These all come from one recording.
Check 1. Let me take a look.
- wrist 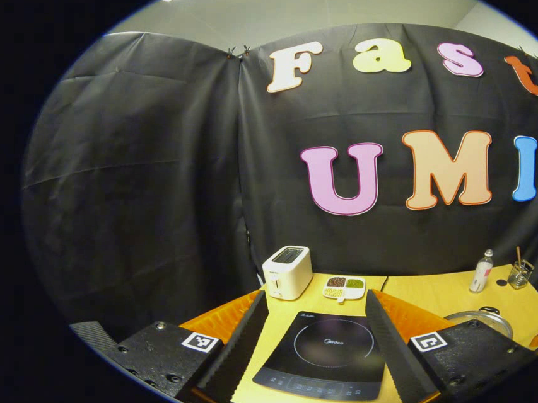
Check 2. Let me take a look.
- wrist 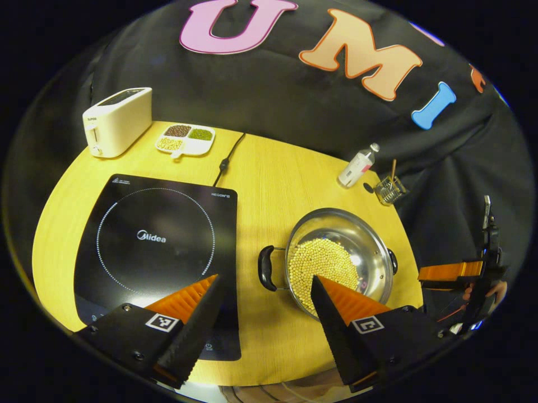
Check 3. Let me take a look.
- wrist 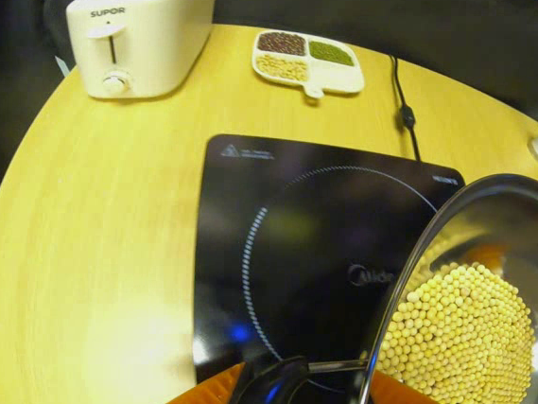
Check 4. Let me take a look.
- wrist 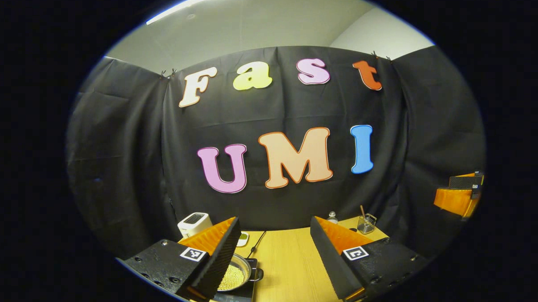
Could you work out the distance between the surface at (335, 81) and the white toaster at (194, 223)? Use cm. Straight line: 116 cm.
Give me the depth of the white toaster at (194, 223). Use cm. I'd say 57 cm.
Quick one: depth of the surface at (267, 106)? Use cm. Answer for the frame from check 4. 68 cm.
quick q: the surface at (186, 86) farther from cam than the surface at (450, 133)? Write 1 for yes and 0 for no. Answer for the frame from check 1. 1
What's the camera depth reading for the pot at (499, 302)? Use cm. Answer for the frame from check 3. Somewhere near 17 cm.
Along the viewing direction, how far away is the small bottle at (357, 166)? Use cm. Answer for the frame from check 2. It's about 47 cm away.
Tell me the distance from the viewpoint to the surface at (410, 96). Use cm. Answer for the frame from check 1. Close to 47 cm.
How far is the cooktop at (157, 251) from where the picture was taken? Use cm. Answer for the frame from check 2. Maybe 21 cm.
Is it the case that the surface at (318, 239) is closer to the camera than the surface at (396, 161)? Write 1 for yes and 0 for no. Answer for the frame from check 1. 0
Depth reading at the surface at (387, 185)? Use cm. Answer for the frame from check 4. Somewhere near 63 cm.
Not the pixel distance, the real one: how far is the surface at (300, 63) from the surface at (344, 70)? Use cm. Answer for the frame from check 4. Just about 27 cm.
